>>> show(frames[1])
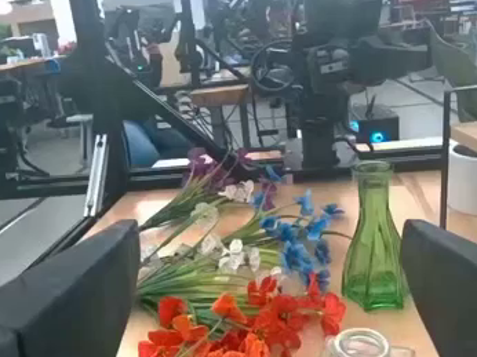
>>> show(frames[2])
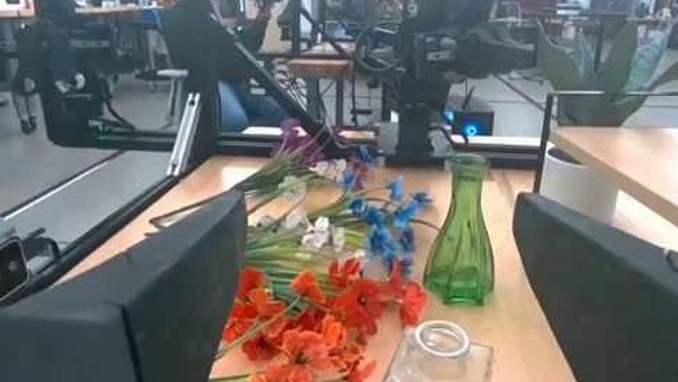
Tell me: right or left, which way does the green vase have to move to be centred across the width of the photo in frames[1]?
left

